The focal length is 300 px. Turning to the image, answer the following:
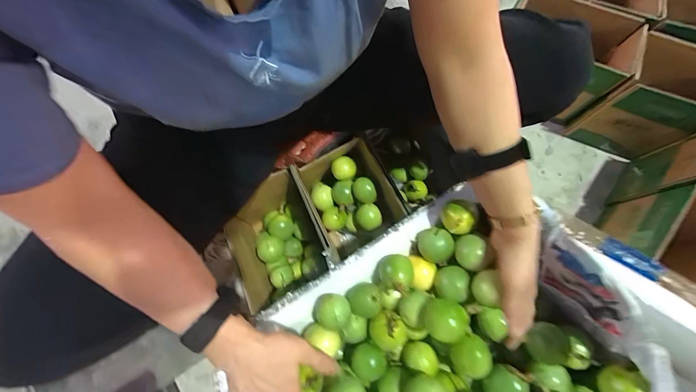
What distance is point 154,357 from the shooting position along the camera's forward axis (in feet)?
1.768

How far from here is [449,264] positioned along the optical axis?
423 mm

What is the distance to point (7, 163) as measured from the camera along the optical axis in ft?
0.610

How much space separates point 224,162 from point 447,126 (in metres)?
0.299

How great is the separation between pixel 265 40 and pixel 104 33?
0.112 metres

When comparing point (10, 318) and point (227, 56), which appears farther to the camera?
point (10, 318)

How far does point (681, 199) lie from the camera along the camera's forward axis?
0.513 m

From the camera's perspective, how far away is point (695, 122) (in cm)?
60.0

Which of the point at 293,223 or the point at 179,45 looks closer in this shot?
the point at 179,45

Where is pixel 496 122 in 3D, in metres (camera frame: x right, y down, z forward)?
(0.154, -0.076, 0.312)

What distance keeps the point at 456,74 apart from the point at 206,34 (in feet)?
0.741

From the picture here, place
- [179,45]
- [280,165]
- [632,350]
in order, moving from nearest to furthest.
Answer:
1. [179,45]
2. [632,350]
3. [280,165]

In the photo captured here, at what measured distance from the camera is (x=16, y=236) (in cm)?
69.1

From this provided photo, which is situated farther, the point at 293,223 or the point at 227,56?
the point at 293,223

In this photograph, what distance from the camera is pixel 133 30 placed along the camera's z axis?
19.1 centimetres

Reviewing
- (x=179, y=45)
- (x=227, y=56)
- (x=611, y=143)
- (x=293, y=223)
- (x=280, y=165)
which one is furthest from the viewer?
(x=611, y=143)

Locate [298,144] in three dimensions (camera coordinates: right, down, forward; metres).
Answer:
(-0.085, -0.089, 0.516)

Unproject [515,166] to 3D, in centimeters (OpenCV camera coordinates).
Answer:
(18.1, -3.2, 32.5)

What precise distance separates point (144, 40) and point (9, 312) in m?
0.291

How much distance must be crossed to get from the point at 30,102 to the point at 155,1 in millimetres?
98

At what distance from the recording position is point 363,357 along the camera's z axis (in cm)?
39.9

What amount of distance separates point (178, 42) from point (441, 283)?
0.389 meters

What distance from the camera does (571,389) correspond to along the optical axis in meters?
0.358
